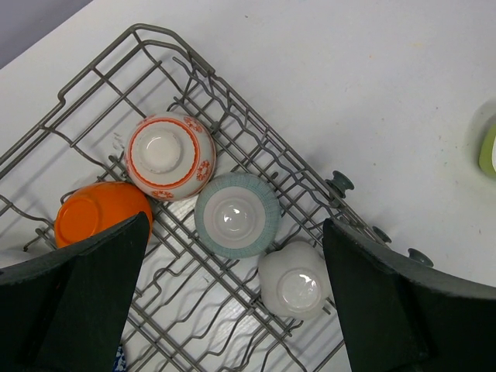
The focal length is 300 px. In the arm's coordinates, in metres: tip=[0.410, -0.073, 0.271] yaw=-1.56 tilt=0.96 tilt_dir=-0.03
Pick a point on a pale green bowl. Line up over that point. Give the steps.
Pale green bowl: pixel (236, 215)
Spot straight below the gripper: (234, 216)
Offset right in the image ≈ 0.002 m
Offset up in the image ≈ 0.002 m
Image right, in the arm's axes = (cos(yaw), sin(yaw)) = (cos(-1.56), sin(-1.56)) = (0.011, -1.000)
Image up, in the arm's axes = (-sin(yaw), cos(yaw)) = (1.000, 0.011)
Move = offset right * image right + offset up * image up = 0.002 * (0.011, -1.000) + 0.002 * (1.000, 0.011) = (0.002, -0.002) m
New position = tip + move = (0.410, -0.073) + (0.002, -0.002) = (0.412, -0.075) m
Distance to move = sqrt(0.002^2 + (-0.002)^2) = 0.003 m
Already lined up (within 0.02 m)? 0.003 < 0.02, so yes
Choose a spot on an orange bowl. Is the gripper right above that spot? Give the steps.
Orange bowl: pixel (97, 217)
Spot straight below the gripper: (234, 216)
Offset right in the image ≈ -0.146 m
Offset up in the image ≈ -0.002 m
Image right, in the arm's axes = (cos(yaw), sin(yaw)) = (cos(-1.56), sin(-1.56)) = (0.011, -1.000)
Image up, in the arm's axes = (-sin(yaw), cos(yaw)) = (1.000, 0.011)
Move = offset right * image right + offset up * image up = -0.146 * (0.011, -1.000) + (-0.002) * (1.000, 0.011) = (-0.004, 0.146) m
New position = tip + move = (0.410, -0.073) + (-0.004, 0.146) = (0.406, 0.073) m
Distance to move = sqrt((-0.004)^2 + 0.146^2) = 0.146 m
Lined up (within 0.02 m)? 0.146 >= 0.02, so no
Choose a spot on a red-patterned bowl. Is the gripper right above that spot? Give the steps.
Red-patterned bowl: pixel (169, 155)
Spot straight below the gripper: (234, 216)
Offset right in the image ≈ -0.072 m
Offset up in the image ≈ 0.066 m
Image right, in the arm's axes = (cos(yaw), sin(yaw)) = (cos(-1.56), sin(-1.56)) = (0.011, -1.000)
Image up, in the arm's axes = (-sin(yaw), cos(yaw)) = (1.000, 0.011)
Move = offset right * image right + offset up * image up = -0.072 * (0.011, -1.000) + 0.066 * (1.000, 0.011) = (0.065, 0.073) m
New position = tip + move = (0.410, -0.073) + (0.065, 0.073) = (0.475, 0.000) m
Distance to move = sqrt(0.065^2 + 0.073^2) = 0.098 m
Lined up (within 0.02 m)? 0.098 >= 0.02, so no
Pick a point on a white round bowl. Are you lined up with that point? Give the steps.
White round bowl: pixel (294, 279)
Spot straight below the gripper: (234, 216)
Offset right in the image ≈ 0.071 m
Offset up in the image ≈ -0.074 m
Image right, in the arm's axes = (cos(yaw), sin(yaw)) = (cos(-1.56), sin(-1.56)) = (0.011, -1.000)
Image up, in the arm's axes = (-sin(yaw), cos(yaw)) = (1.000, 0.011)
Move = offset right * image right + offset up * image up = 0.071 * (0.011, -1.000) + (-0.074) * (1.000, 0.011) = (-0.073, -0.072) m
New position = tip + move = (0.410, -0.073) + (-0.073, -0.072) = (0.337, -0.145) m
Distance to move = sqrt((-0.073)^2 + (-0.072)^2) = 0.103 m
Lined up (within 0.02 m)? 0.103 >= 0.02, so no
